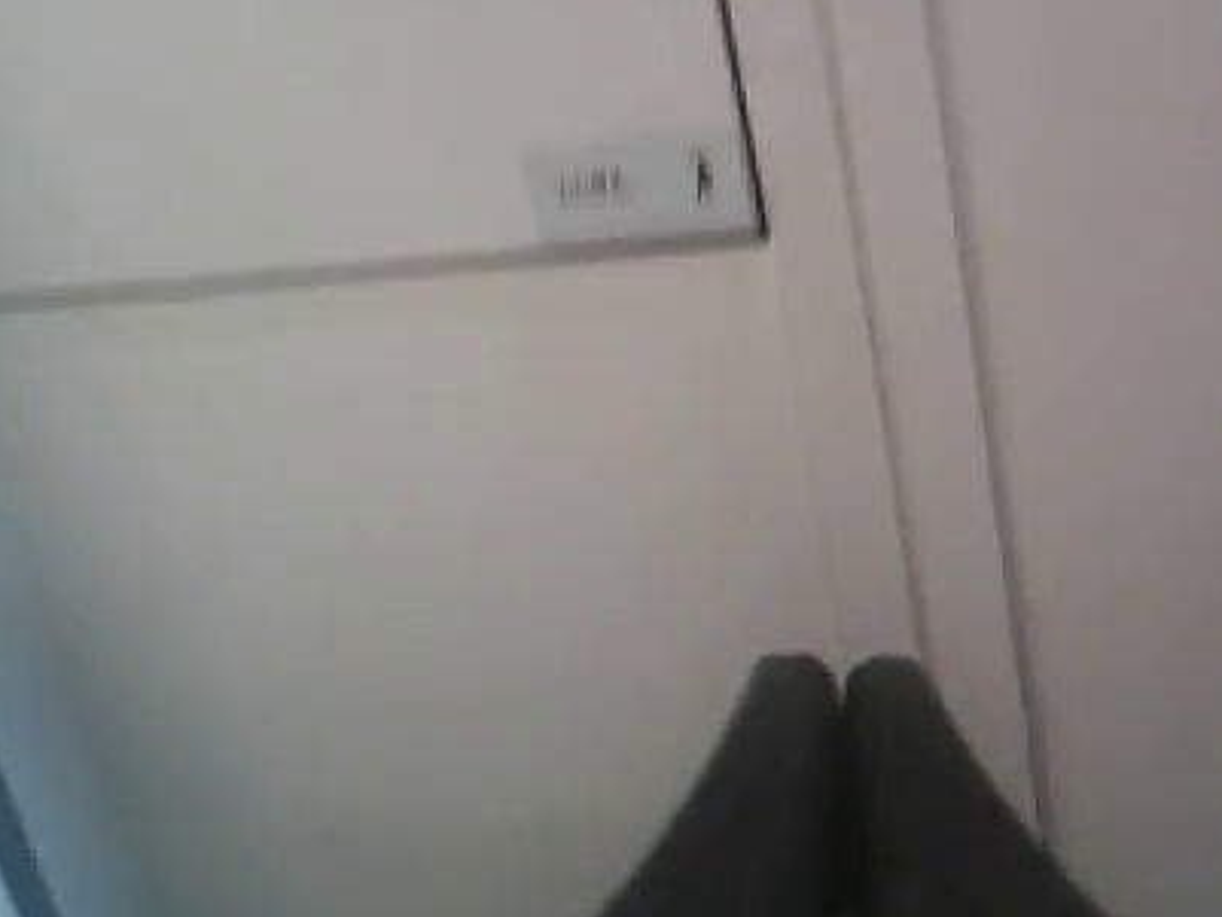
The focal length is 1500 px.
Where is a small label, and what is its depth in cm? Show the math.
Position in the image: (644, 190)
Endpoints: (530, 199), (749, 182)
Span in the image = sqrt((749 - 530)^2 + (199 - 182)^2) = 220 px
Actual span ≈ 12.9 cm
Distance = focal length * actual span / span in the image = 1500 * 12.9 / 220 = 88.0 cm
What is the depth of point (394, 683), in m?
1.020
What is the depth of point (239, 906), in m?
1.129
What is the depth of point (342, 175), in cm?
87.9
